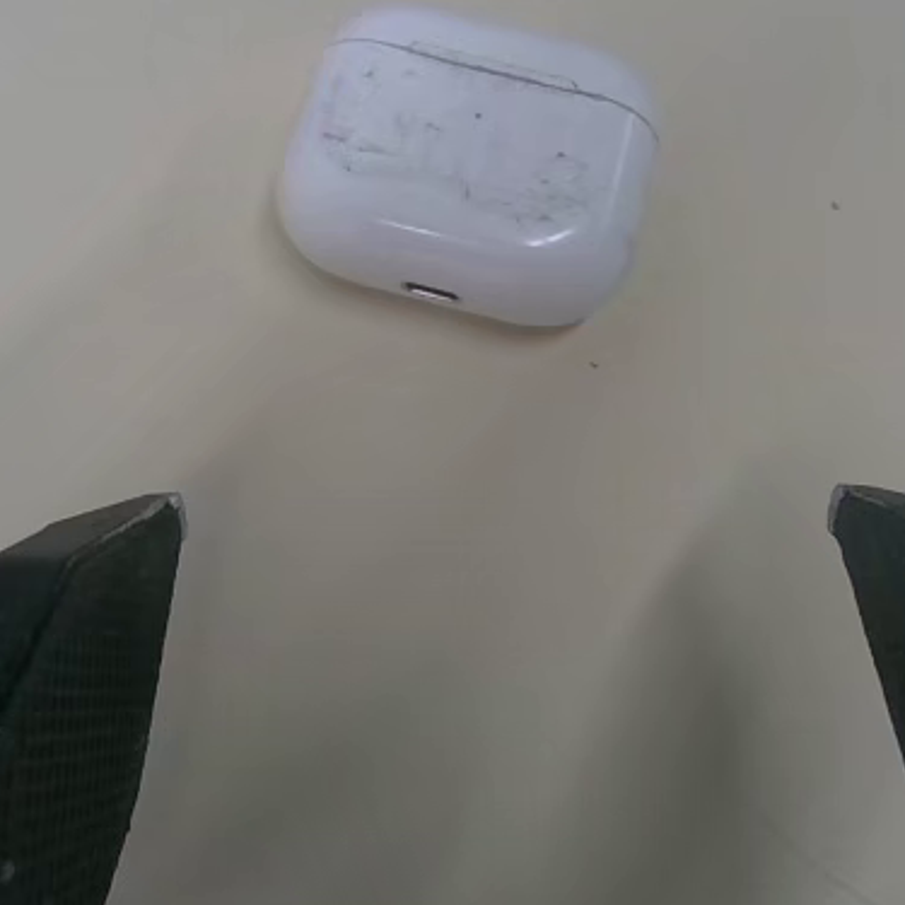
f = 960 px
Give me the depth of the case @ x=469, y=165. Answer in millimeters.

127 mm

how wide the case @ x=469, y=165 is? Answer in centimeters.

4.8 cm

